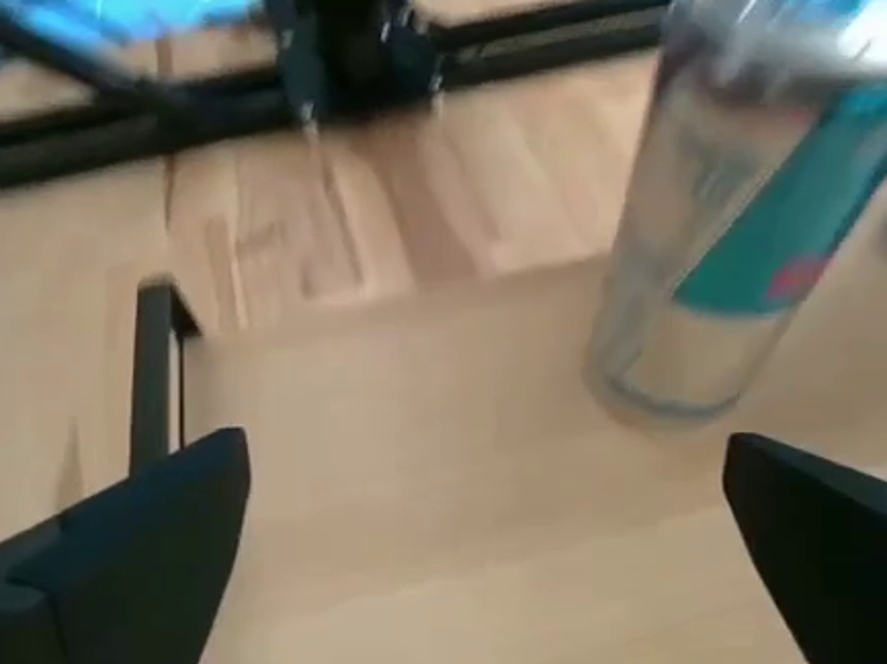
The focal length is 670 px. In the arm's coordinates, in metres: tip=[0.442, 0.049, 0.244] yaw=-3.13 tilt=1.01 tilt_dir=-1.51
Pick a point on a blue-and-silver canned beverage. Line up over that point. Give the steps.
Blue-and-silver canned beverage: at (808, 56)
Where the gripper would land: (506, 620)
Offset right in the image ~ 0.056 m
Offset up in the image ~ 0.058 m
Image right, in the arm's axes = (cos(yaw), sin(yaw)) = (cos(-3.13), sin(-3.13)) = (-1.000, -0.012)
Image up, in the arm's axes = (-sin(yaw), cos(yaw)) = (0.012, -1.000)
Move = offset right * image right + offset up * image up = 0.056 * (-1.000, -0.012) + 0.058 * (0.012, -1.000) = (-0.055, -0.059) m
Goal = tip + move = (0.442, 0.049) + (-0.055, -0.059) = (0.387, -0.010) m
Length of the move = sqrt((-0.055)**2 + (-0.059)**2) = 0.081 m
Lined up before moving (within 0.02 m)? 0.081 >= 0.02, so no
